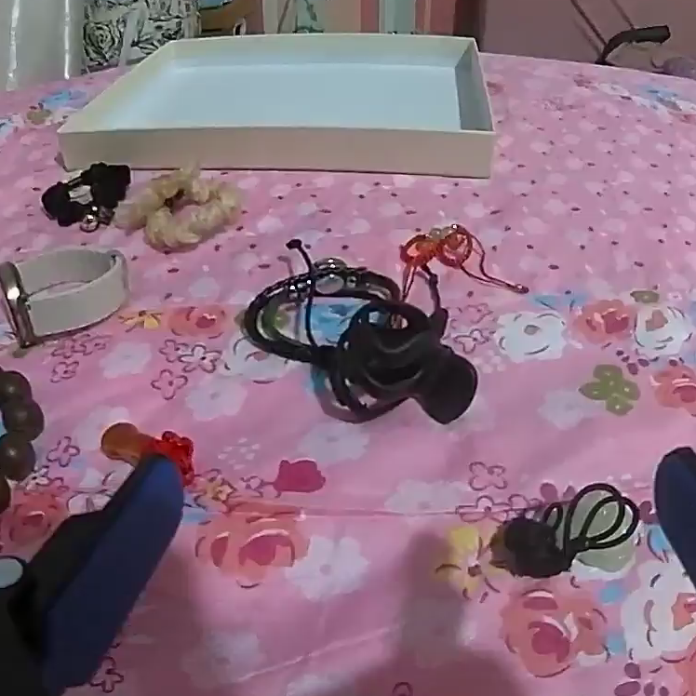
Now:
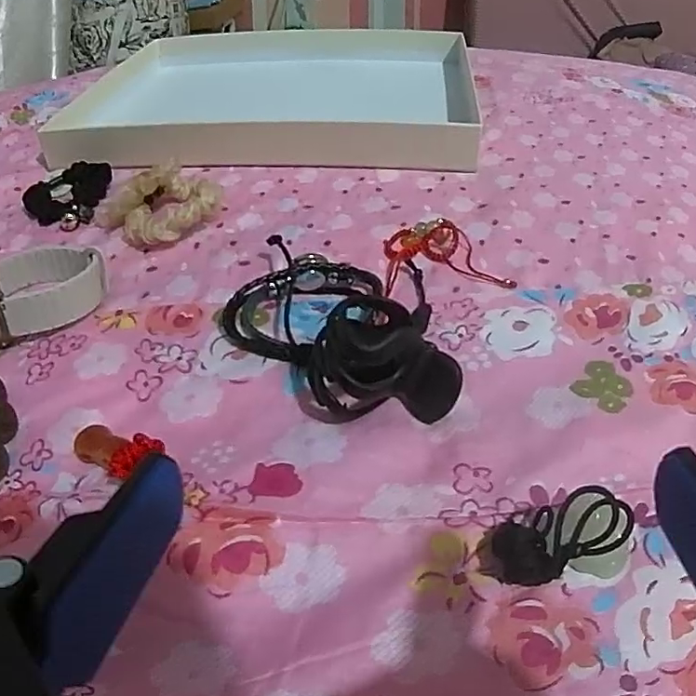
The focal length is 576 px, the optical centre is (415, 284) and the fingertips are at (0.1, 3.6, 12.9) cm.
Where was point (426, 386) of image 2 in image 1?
[443, 388]
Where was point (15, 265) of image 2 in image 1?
[38, 265]
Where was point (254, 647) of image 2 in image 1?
[281, 634]
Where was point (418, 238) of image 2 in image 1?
[433, 244]
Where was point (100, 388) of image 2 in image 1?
[126, 386]
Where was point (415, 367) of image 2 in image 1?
[433, 369]
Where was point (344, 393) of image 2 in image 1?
[365, 393]
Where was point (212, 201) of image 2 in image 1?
[232, 204]
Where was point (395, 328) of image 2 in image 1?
[416, 332]
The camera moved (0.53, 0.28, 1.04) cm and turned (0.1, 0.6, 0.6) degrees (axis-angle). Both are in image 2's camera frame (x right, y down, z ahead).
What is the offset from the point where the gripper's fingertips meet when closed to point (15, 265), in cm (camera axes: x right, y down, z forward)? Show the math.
Same point in image 1: (38, 265)
Lens distortion: too large to triangulate
Depth: about 25.9 cm
Right of the camera: about -21.9 cm
Down from the camera: about -1.0 cm
Offset = (right, down, depth) - fingertips = (-21.9, -1.0, 25.9) - (0.1, 3.6, 12.9) = (-22.0, -4.6, 13.0) cm
Between the fingers? no
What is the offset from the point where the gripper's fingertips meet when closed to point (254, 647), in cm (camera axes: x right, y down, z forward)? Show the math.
Same point in image 1: (281, 634)
Lens distortion: too large to triangulate
Depth: about 14.1 cm
Right of the camera: about -4.8 cm
Down from the camera: about 10.8 cm
Offset = (right, down, depth) - fingertips = (-4.8, 10.8, 14.1) - (0.1, 3.6, 12.9) = (-4.9, 7.2, 1.2) cm
Between the fingers? no
